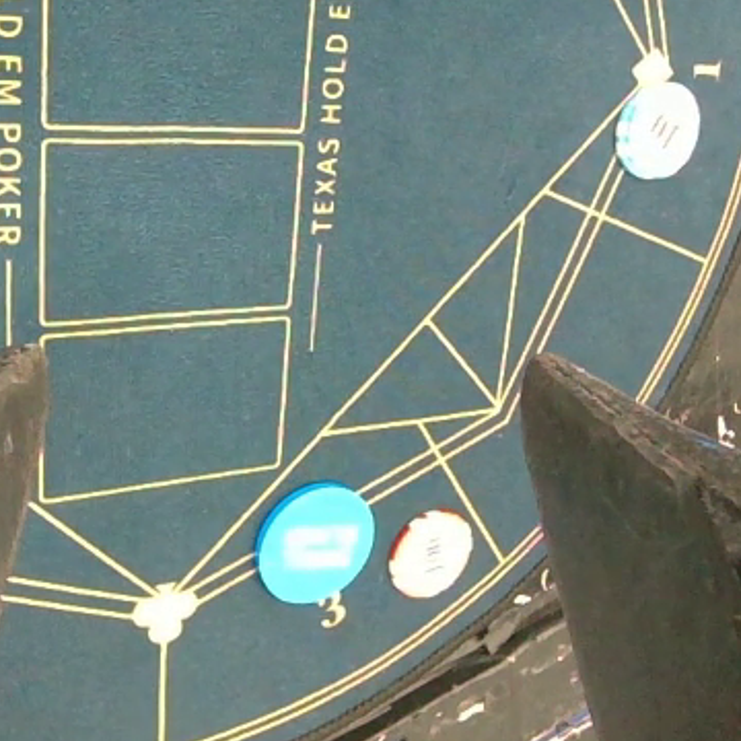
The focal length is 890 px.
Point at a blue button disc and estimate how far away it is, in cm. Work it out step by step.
Pixel: (318, 530)
Opposite edges: (268, 589), (359, 497)
Span in the image = √((359 - 268)² + (589 - 497)²) = 129 px
Real span ≈ 5.0 cm
Distance from the camera = focal length · real span / span in the image = 890 · 5.0 / 129 = 34.5 cm
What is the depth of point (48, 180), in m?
0.27
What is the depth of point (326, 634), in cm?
36.9
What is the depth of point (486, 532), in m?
0.40
